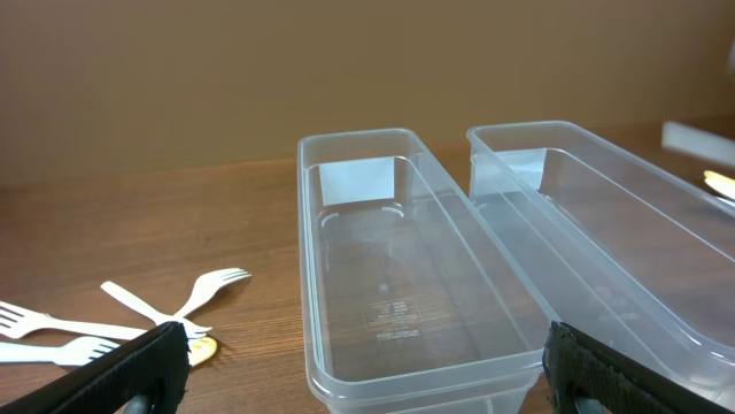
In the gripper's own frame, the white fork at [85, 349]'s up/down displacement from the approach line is fifteen centimetres down.
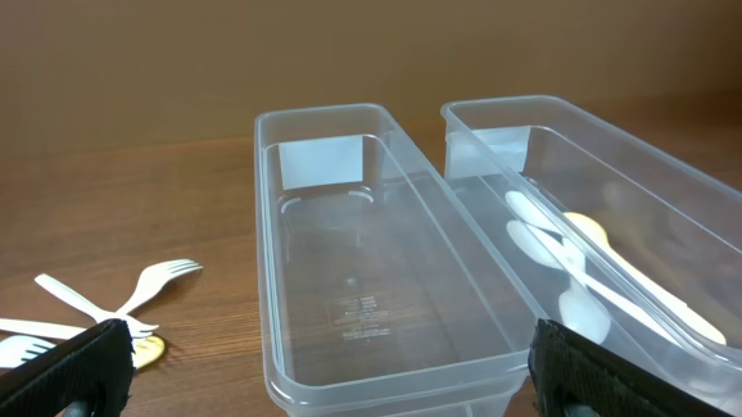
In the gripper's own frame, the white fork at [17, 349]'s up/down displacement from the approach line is fifteen centimetres down.
